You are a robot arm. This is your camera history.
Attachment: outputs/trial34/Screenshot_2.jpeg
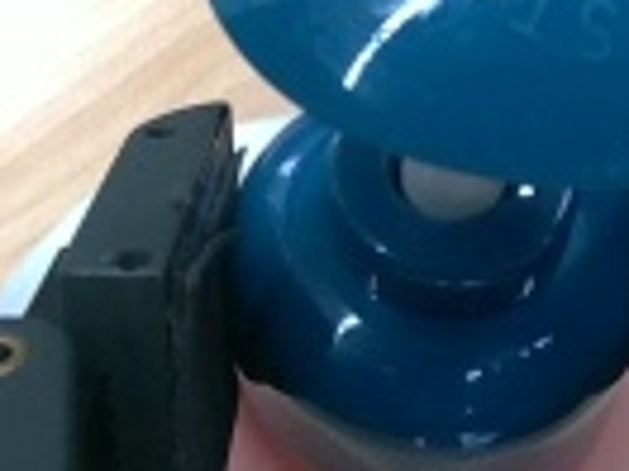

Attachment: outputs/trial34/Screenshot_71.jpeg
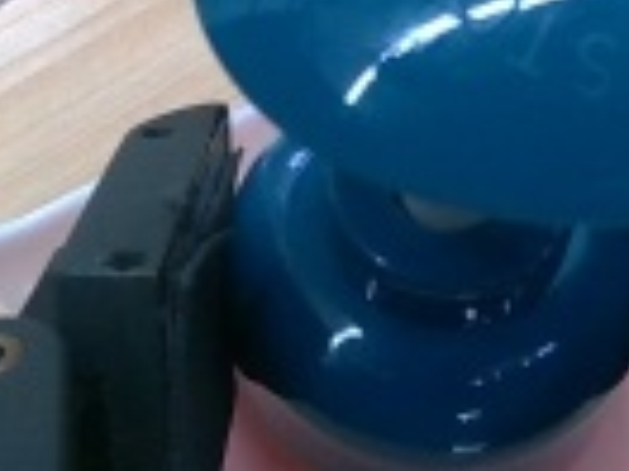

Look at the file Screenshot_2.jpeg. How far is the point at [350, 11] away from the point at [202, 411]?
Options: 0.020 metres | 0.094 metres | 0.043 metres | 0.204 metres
0.043 metres
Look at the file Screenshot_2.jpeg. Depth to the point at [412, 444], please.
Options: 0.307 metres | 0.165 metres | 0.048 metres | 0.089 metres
0.089 metres
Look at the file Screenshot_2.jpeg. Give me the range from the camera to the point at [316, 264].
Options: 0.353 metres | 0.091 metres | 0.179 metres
0.091 metres
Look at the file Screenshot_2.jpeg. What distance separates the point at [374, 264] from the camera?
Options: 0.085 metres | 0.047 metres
0.085 metres
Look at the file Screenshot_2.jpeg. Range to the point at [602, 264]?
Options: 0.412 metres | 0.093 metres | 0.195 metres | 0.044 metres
0.093 metres
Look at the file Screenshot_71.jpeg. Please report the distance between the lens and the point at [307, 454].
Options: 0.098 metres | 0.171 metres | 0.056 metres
0.098 metres
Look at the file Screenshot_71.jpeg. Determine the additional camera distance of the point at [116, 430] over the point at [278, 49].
0.023 metres
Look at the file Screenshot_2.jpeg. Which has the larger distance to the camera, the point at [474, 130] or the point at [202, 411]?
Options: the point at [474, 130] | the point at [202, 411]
the point at [202, 411]
